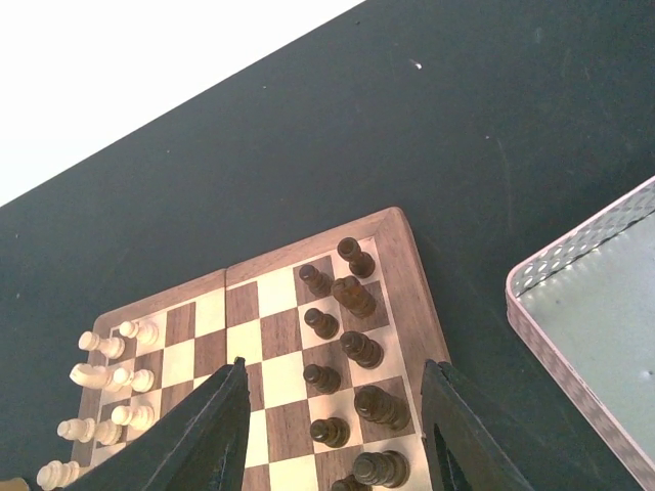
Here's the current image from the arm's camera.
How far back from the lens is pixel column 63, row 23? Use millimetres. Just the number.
446
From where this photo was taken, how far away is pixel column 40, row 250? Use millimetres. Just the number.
504
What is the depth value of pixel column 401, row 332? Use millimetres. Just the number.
236
